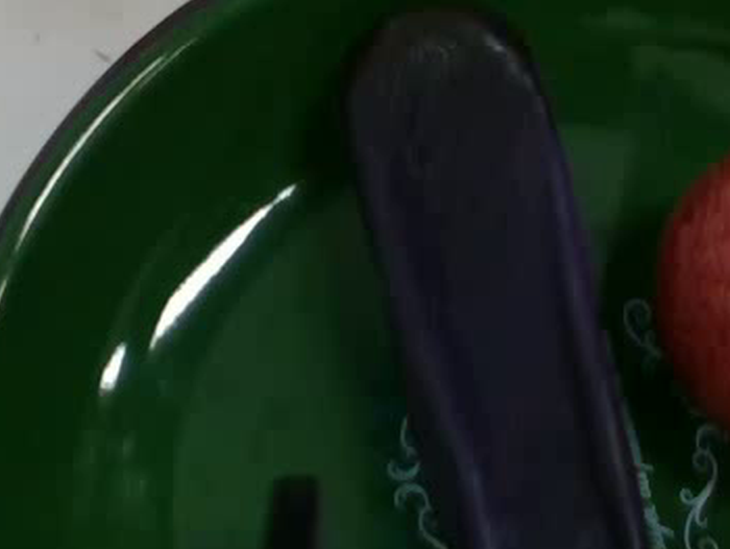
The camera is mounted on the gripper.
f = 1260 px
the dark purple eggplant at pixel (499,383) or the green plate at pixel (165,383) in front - the dark purple eggplant
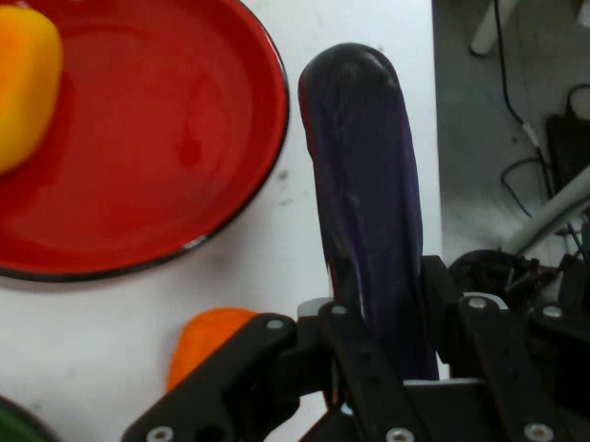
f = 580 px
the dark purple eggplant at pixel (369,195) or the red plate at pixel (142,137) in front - the dark purple eggplant
